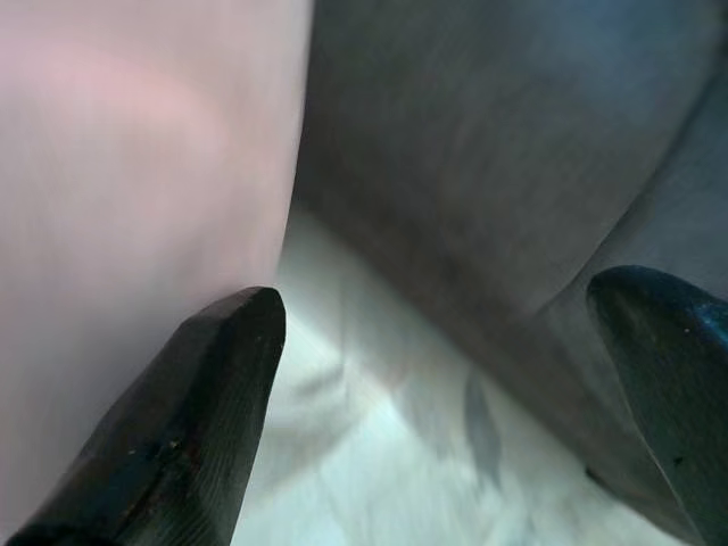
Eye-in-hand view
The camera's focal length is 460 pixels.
distance from camera to point (640, 423) (inches)? 3.5 inches or so.
distance from camera to point (618, 505) (inches)? 37.3 inches or so.
distance from camera to point (642, 395) (inches)? 3.4 inches or so.
distance from camera to point (357, 469) (inches)? 29.3 inches or so.
distance from camera to point (388, 348) (inches)? 31.8 inches or so.
distance from camera to point (697, 454) (inches)? 2.9 inches or so.
